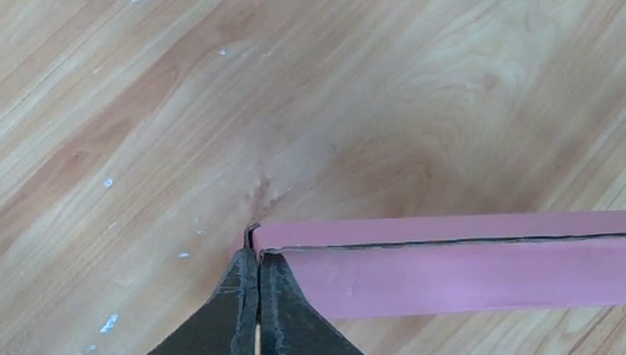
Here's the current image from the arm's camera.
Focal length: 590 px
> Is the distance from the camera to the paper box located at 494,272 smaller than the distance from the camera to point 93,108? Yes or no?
yes
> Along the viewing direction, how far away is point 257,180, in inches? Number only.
9.2
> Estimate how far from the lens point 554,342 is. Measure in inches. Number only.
9.8
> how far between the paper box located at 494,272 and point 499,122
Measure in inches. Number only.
4.6
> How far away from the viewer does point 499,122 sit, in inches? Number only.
10.1
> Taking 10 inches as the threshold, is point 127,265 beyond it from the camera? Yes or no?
no
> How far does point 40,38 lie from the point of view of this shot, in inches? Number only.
8.8
